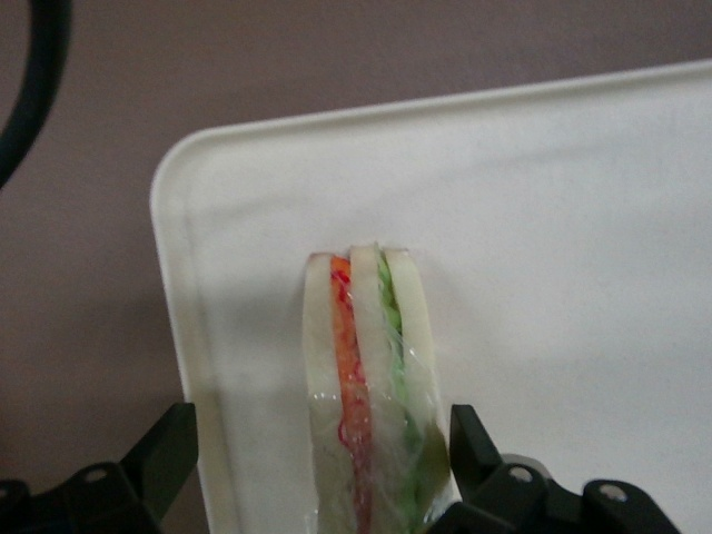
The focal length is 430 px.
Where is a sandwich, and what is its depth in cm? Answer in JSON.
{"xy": [379, 451], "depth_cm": 13.9}
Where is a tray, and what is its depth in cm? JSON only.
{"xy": [550, 205], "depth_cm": 19.1}
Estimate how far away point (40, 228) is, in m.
0.210
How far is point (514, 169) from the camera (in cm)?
19.0
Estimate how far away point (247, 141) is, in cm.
19.6
